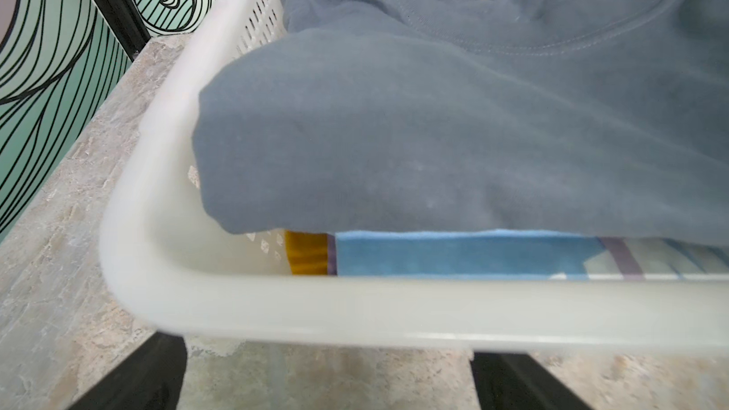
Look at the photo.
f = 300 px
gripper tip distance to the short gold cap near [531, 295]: Not in frame
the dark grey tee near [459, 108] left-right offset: Right by 48 mm
